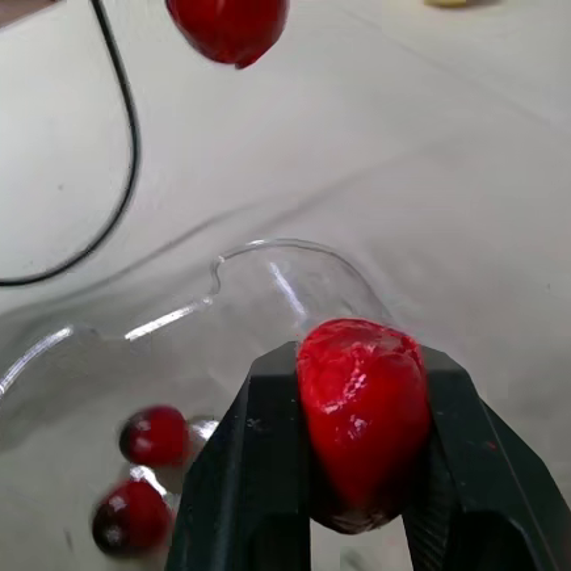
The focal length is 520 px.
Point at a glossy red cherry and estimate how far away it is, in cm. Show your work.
Location: (133, 519)
Edges: (95, 541), (163, 500)
Size in the image = √((163 − 95)² + (541 − 500)²) = 79 px
True size ≈ 2.9 cm
Depth = focal length × true size ÷ size in the image = 520 × 2.9 ÷ 79 = 19.1 cm
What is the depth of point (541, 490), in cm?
5.9
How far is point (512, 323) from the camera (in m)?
0.24
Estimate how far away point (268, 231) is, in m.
0.31
